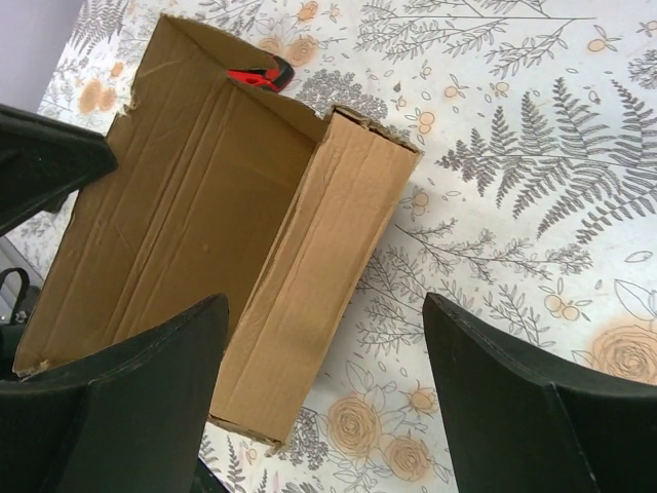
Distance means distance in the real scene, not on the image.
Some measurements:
Straight-line distance, the spot at (459,23) to the spot at (370,371): 10 in.
Relative to the camera, the spot at (459,23) sits at a depth of 11 in.
Judging by eye, the spot at (303,464) is 11 in from the camera.
Weighing the spot at (7,344) against the spot at (578,240) for camera distance, the nearer is the spot at (578,240).
Out of the spot at (198,379) and the spot at (576,239), the one further from the camera is the spot at (576,239).
Judging by eye, the spot at (370,371) is 11 in from the camera.
